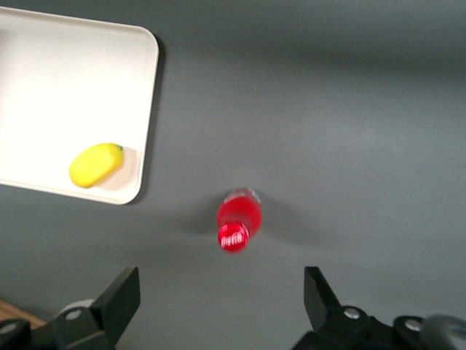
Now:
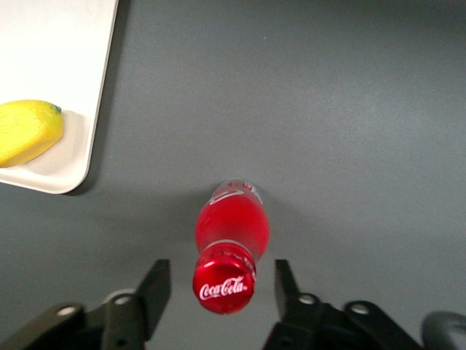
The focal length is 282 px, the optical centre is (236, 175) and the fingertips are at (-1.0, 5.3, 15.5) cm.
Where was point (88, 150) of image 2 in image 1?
[140, 172]
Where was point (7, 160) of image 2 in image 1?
[92, 182]
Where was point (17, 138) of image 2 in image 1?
[99, 168]
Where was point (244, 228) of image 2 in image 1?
[244, 214]
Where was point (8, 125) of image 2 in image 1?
[93, 161]
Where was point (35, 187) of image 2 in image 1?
[106, 200]
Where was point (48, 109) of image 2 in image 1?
[116, 148]
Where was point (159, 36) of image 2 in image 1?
[183, 92]
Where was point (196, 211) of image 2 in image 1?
[215, 209]
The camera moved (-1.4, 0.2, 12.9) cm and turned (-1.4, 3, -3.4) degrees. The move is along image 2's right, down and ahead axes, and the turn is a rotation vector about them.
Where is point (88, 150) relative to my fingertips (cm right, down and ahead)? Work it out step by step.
Match in image 1: (140, 172)
Lens distortion: small
With the camera's turn undone = (140, 172) rotated by (1.4, -3, 3.4) degrees = (124, 159)
Parallax in x = 124 - 88 = 36 px
Pixels from centre = 124 - 236 = -112 px
Depth = (focal length * move right - pixels from centre * move ahead) / parallax = (282 * (-1.4) - (-112) * 12.9) / 36 = (-394.8 - (-1444.8)) / 36 = 1050 / 36 = 29.2 cm
Right of the camera = (x - centre x) * depth / focal length = (88 - 236) * 29.2 / 282 = -15.3 cm
Down from the camera = (y - centre y) * depth / focal length = (150 - 175) * 29.2 / 282 = -2.6 cm
From the fingertips = (right, down, depth) - fingertips = (-15.3, -2.6, 29.2) - (-1.0, 5.3, 15.5) = (-14.3, -7.9, 13.7) cm
Between the fingers? no
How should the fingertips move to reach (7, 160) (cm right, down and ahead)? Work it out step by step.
Match in image 1: (92, 182)
Lens distortion: small
With the camera's turn undone = (92, 182) rotated by (1.4, -3, 3.4) degrees = (73, 166)
Parallax in x = 73 - 7 = 66 px
Pixels from centre = 73 - 236 = -163 px
Depth = (focal length * move right - pixels from centre * move ahead) / parallax = (282 * (-1.4) - (-163) * 12.9) / 66 = (-394.8 - (-2102.7)) / 66 = 1707.9 / 66 = 25.9 cm
Right of the camera: about -21.4 cm
Down from the camera: about -1.4 cm
From the fingertips = (right, down, depth) - fingertips = (-21.4, -1.4, 25.9) - (-1.0, 5.3, 15.5) = (-20.4, -6.7, 10.4) cm
Between the fingers? no
